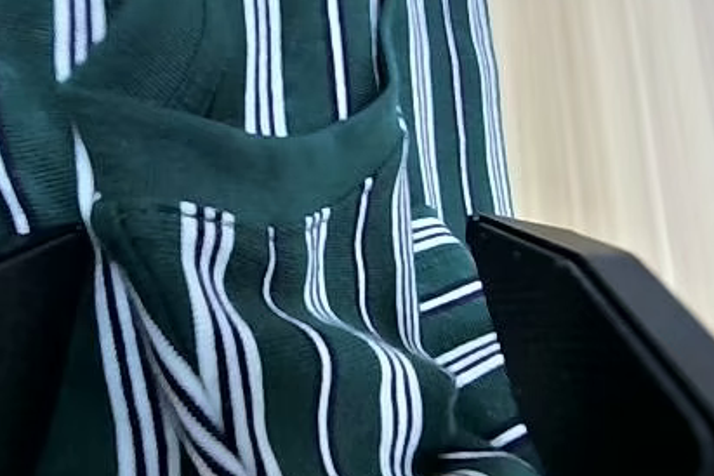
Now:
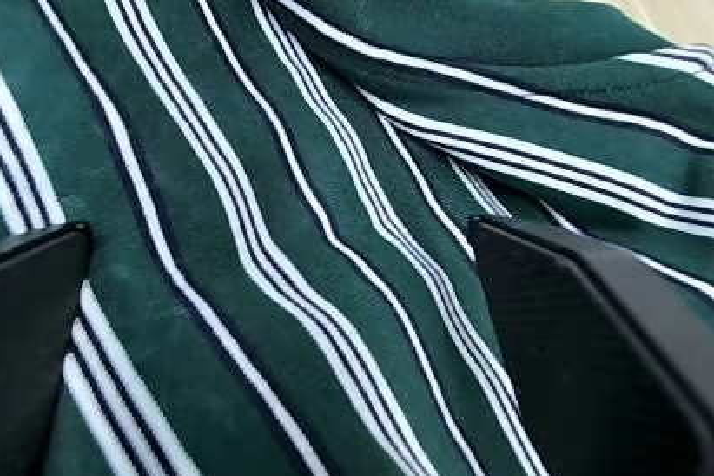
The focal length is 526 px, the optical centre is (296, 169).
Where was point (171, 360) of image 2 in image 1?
moved
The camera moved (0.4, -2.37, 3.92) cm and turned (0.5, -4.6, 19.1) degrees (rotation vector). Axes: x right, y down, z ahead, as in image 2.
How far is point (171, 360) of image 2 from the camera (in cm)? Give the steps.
In image 1: it moved, so can't triangulate
Estimated depth ≈ 8.7 cm
